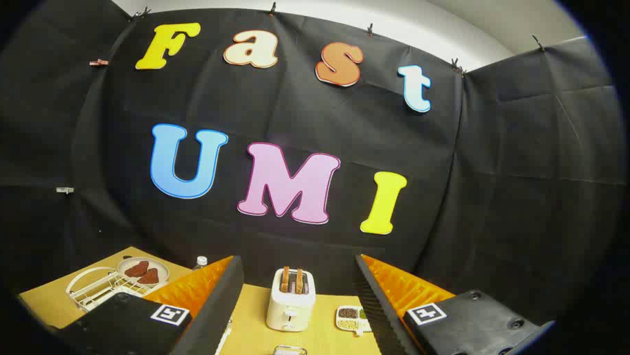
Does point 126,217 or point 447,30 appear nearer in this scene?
point 126,217

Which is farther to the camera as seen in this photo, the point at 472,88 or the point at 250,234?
the point at 472,88

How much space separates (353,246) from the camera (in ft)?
2.927

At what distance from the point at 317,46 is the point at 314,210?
0.809 meters

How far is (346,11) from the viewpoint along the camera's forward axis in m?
0.904

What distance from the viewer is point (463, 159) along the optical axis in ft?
3.200

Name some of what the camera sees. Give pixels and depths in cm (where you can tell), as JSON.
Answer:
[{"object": "white wire dish rack", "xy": [96, 288]}, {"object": "plate", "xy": [143, 270], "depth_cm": 58.4}, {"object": "bottle", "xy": [201, 261]}, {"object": "white toaster", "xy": [290, 302], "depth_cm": 48.9}]

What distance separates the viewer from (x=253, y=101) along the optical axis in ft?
2.650

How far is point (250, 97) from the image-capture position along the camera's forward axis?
2.642 ft

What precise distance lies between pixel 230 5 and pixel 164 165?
98.6cm

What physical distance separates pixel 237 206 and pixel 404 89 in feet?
3.076

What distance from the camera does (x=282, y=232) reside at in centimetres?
83.6

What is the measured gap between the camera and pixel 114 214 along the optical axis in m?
0.749

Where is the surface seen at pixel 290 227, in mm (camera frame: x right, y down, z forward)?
(-90, 218, 841)

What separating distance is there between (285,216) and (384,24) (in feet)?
4.138

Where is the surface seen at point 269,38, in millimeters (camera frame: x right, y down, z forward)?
(-193, -702, 806)

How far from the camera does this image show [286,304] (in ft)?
1.583

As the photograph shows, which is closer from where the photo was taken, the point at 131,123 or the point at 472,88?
the point at 131,123
